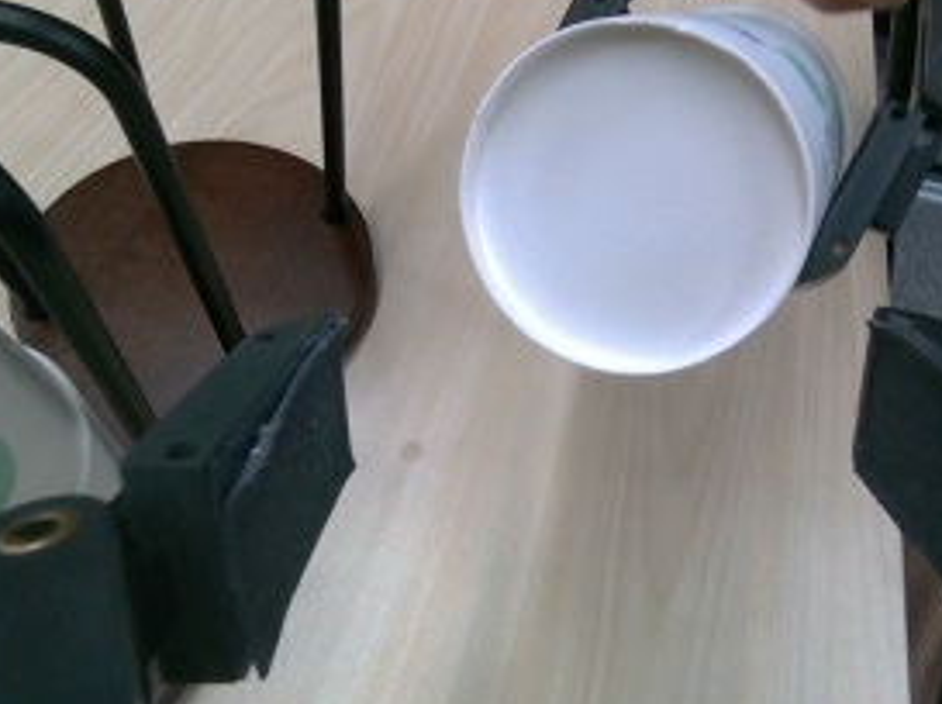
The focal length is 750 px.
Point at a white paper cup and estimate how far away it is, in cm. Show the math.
Location: (657, 146)
Edges: (641, 19), (676, 366)
Span in pixels = √((676 − 641)² + (366 − 19)²) = 349 px
Actual span ≈ 5.0 cm
Distance = focal length × actual span / span in pixels = 750 × 5.0 / 349 = 10.7 cm
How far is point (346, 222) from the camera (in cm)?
25.3
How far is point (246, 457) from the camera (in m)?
0.071
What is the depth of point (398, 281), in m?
0.256
